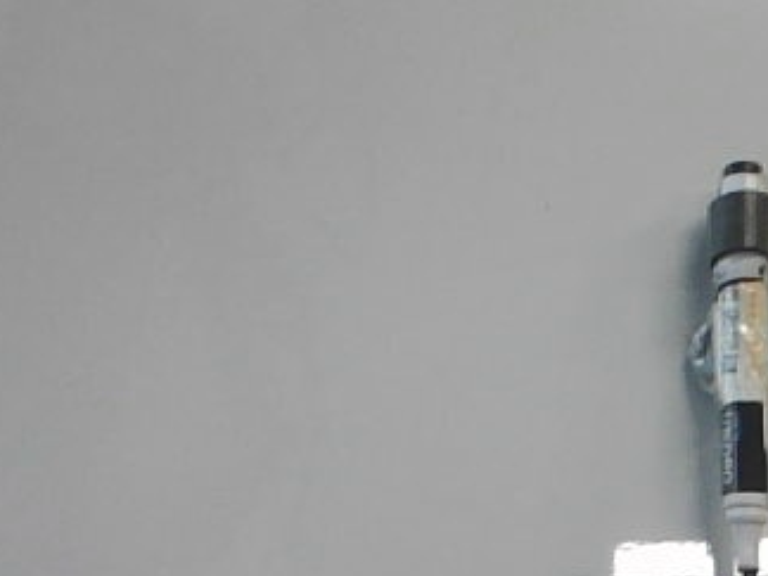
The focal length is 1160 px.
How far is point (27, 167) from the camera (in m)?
0.391
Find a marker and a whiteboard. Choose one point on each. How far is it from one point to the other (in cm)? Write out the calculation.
Marker: at (745, 378), depth: about 35.8 cm
Whiteboard: at (150, 292), depth: about 38.5 cm
Difference in the image plane: about 19.5 cm
Depth difference = 38.5 - 35.8 = 2.7 cm
Total distance = sqrt(difference in the image plane^2 + depth difference^2) = sqrt(19.5^2 + 2.7^2) = 19.7 cm
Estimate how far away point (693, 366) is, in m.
0.382
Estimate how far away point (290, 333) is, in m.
0.384
